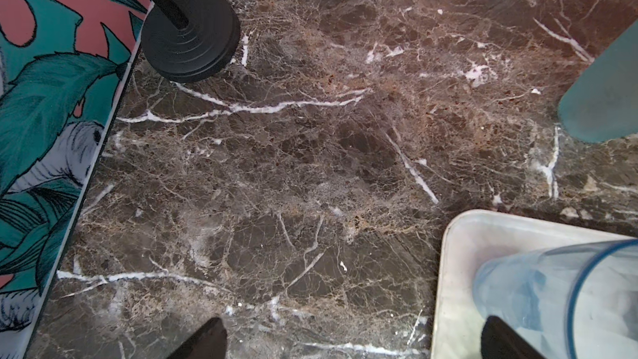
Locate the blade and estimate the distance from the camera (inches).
not found

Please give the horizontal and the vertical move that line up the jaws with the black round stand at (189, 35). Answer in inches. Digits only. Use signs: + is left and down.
(+7.2, -3.2)

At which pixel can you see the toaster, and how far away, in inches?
no toaster in this image

